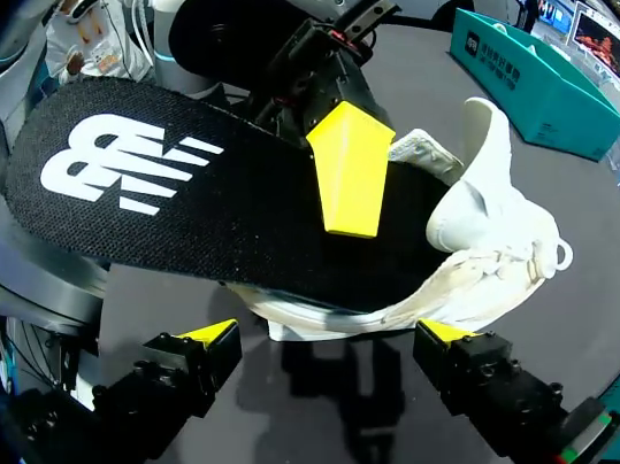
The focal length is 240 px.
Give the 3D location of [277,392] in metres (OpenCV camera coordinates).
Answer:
(-0.029, 0.130, 0.167)

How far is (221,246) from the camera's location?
2.48 inches

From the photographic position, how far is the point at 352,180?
7.6cm

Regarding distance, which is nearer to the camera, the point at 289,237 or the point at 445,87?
the point at 289,237

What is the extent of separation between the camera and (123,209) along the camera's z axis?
5.0 centimetres

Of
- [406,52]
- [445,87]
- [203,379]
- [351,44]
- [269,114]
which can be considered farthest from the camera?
[406,52]

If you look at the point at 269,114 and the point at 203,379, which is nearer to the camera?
the point at 203,379

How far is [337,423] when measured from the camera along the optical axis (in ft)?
0.487

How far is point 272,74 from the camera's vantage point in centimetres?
11.0

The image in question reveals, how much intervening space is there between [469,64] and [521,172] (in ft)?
1.048

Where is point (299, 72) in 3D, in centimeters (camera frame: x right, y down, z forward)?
(-0.6, -7.6, 9.9)

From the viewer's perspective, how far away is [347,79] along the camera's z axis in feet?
0.262

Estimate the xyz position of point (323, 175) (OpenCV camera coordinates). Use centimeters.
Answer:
(0.4, -1.8, 7.7)

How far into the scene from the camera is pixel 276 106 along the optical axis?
0.383 feet

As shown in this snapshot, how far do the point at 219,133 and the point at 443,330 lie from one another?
11.8 centimetres

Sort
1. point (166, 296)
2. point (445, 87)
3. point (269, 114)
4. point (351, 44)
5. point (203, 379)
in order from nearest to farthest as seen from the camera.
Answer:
point (203, 379), point (351, 44), point (269, 114), point (166, 296), point (445, 87)

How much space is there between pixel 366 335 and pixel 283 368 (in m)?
0.073

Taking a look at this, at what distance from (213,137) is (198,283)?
0.191m

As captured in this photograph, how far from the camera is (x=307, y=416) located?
0.154m

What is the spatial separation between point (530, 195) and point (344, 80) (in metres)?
0.301

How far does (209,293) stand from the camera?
21.5 cm

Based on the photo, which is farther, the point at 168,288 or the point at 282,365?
the point at 168,288

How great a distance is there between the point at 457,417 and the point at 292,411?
0.140m
